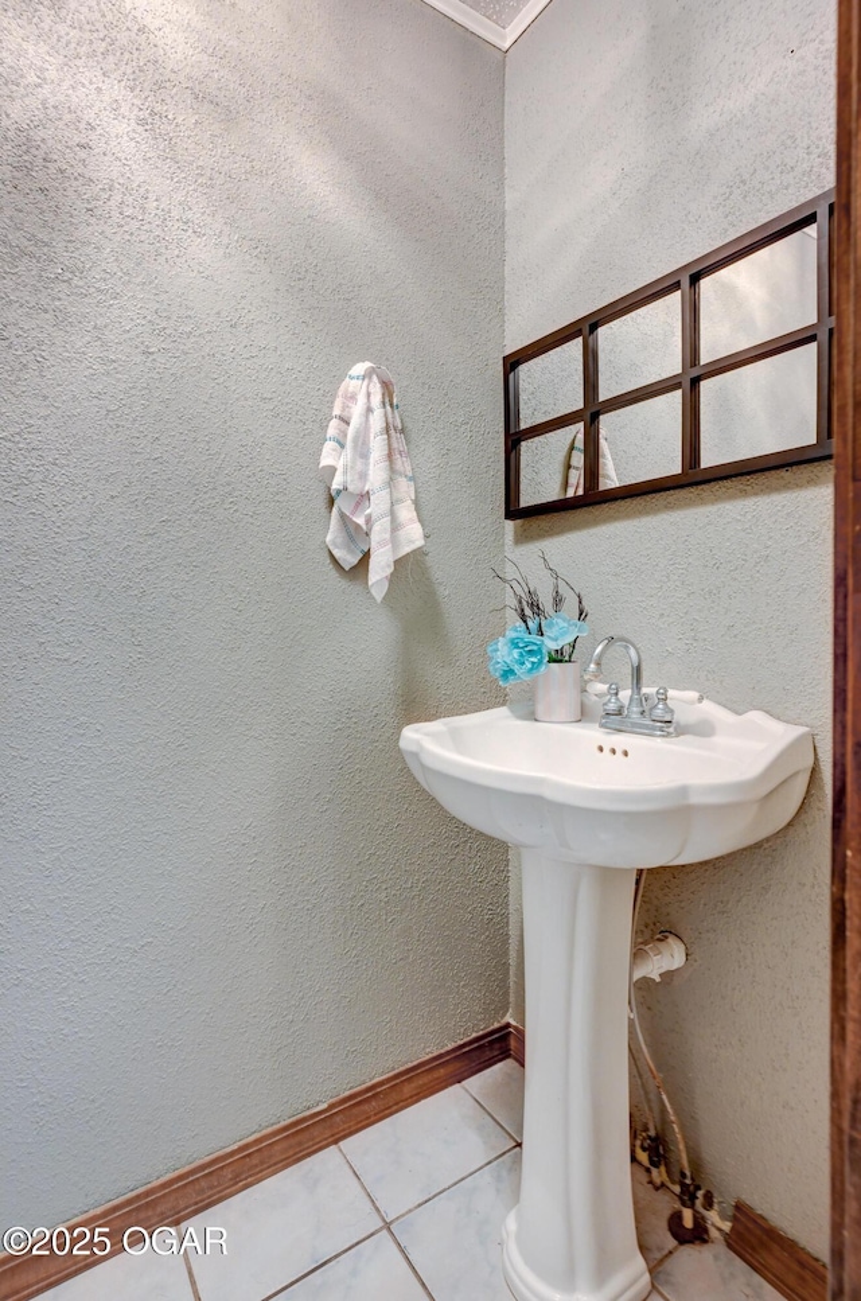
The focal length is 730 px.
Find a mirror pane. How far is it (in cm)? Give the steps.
Pixel: (759, 296)
Edges: (700, 345), (815, 250)
Size in pixels = √((815 − 700)² + (345 − 250)²) = 149 px
Actual size ≈ 20.8 cm
Depth = focal length × actual size / size in pixels = 730 × 20.8 / 149 = 101.9 cm
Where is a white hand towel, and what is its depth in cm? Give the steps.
Pixel: (369, 478)
Edges: (361, 362), (377, 599)
Size in pixels = √((377 − 361)² + (599 − 362)²) = 238 px
Actual size ≈ 40.0 cm
Depth = focal length × actual size / size in pixels = 730 × 40.0 / 238 = 122.7 cm
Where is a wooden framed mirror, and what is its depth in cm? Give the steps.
Pixel: (681, 377)
Edges: (506, 479), (832, 288)
Size in pixels = √((832 − 506)² + (479 − 288)²) = 378 px
Actual size ≈ 56.4 cm
Depth = focal length × actual size / size in pixels = 730 × 56.4 / 378 = 108.9 cm
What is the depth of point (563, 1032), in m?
0.992
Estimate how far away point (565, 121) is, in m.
1.304
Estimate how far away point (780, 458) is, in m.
0.981
